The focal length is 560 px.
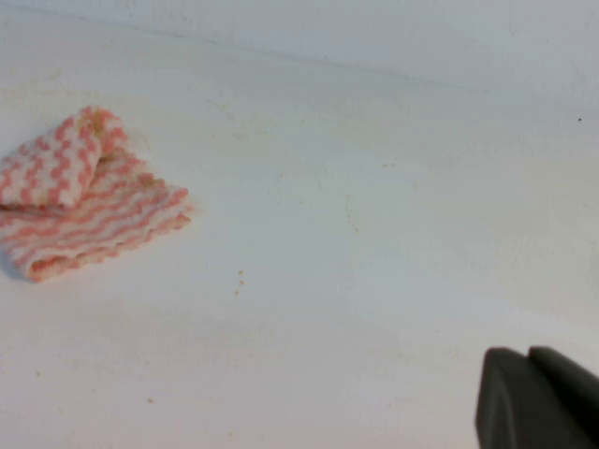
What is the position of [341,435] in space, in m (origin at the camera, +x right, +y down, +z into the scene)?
(0.021, 0.089, 0.248)

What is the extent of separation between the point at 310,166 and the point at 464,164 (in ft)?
0.401

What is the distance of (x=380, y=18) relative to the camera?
0.507m

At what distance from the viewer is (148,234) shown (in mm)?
323

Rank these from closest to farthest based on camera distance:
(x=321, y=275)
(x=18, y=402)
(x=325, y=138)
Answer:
1. (x=18, y=402)
2. (x=321, y=275)
3. (x=325, y=138)

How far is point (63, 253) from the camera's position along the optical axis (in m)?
0.297

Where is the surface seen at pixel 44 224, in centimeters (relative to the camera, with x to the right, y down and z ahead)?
(-13.6, -0.4, 31.3)

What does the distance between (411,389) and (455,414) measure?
22 millimetres

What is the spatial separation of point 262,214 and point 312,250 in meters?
0.041

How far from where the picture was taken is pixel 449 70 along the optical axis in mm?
527

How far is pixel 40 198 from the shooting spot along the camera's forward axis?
0.321 meters

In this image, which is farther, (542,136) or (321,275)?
(542,136)

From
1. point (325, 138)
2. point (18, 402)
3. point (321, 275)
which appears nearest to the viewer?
point (18, 402)

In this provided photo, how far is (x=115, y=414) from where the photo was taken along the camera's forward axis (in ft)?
0.795

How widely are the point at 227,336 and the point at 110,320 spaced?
57mm

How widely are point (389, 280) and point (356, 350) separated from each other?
0.187 feet

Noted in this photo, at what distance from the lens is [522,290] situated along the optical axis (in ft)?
1.100

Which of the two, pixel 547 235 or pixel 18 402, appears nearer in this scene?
pixel 18 402

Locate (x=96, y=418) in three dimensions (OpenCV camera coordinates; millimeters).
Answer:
(-82, 79, 240)

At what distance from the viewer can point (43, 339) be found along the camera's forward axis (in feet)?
0.866

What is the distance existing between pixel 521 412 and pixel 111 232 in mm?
270

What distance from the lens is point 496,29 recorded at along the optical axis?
19.72 inches
